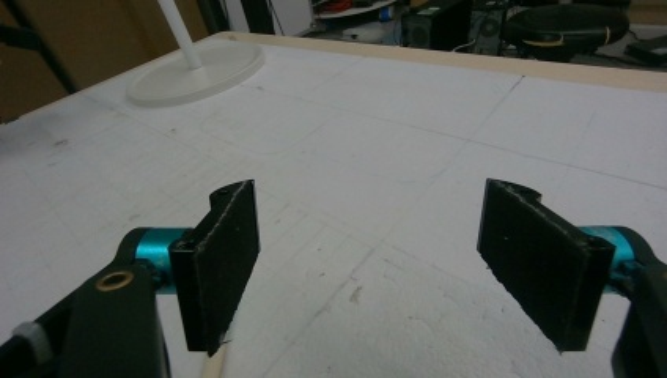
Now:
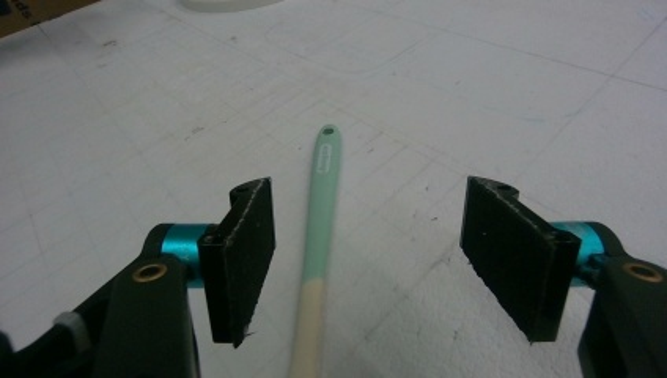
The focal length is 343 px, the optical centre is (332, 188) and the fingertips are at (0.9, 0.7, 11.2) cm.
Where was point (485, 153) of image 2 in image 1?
[367, 214]
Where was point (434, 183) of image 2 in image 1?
[325, 244]
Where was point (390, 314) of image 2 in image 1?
[279, 359]
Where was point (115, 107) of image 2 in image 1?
[61, 203]
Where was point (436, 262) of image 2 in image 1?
[320, 311]
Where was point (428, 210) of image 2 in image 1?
[318, 267]
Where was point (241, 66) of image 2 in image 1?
[177, 156]
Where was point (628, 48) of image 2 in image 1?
[482, 116]
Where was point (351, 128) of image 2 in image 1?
[264, 203]
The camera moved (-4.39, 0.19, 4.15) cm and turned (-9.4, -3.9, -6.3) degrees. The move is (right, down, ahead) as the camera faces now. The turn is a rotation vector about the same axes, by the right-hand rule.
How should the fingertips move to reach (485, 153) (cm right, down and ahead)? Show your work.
In image 1: (367, 214)
Lens distortion: small
Without the rotation = (367, 214) rotated by (9.4, 3.9, 6.3) degrees = (391, 163)
Shift in x = 391 - 485 = -94 px
Pixels from centre = 391 - 332 = 59 px
Depth = (focal length * move right - pixels from centre * move ahead) / shift = (343 * (-4.39) - 59 * 4.15) / (-94) = (-1505.77 - 244.85) / (-94) = -1750.62 / (-94) = 18.6 cm
Right of the camera = (x - centre x) * depth / focal length = (485 - 332) * 18.6 / 343 = 8.3 cm
Down from the camera = (y - centre y) * depth / focal length = (153 - 188) * 18.6 / 343 = -1.9 cm
From the fingertips = (right, down, depth) - fingertips = (8.3, -1.9, 18.6) - (0.9, 0.7, 11.2) = (7.4, -2.6, 7.4) cm
Between the fingers? no
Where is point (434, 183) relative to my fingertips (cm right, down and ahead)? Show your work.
In image 1: (325, 244)
Lens distortion: small
Without the rotation = (325, 244) rotated by (9.4, 3.9, 6.3) degrees = (345, 188)
Shift in x = 345 - 434 = -89 px
Pixels from centre = 345 - 332 = 13 px
Depth = (focal length * move right - pixels from centre * move ahead) / shift = (343 * (-4.39) - 13 * 4.15) / (-89) = (-1505.77 - 53.95) / (-89) = -1559.72 / (-89) = 17.5 cm
Right of the camera = (x - centre x) * depth / focal length = (434 - 332) * 17.5 / 343 = 5.2 cm
Down from the camera = (y - centre y) * depth / focal length = (183 - 188) * 17.5 / 343 = -0.3 cm
From the fingertips = (right, down, depth) - fingertips = (5.2, -0.3, 17.5) - (0.9, 0.7, 11.2) = (4.3, -1.0, 6.3) cm
Between the fingers? no
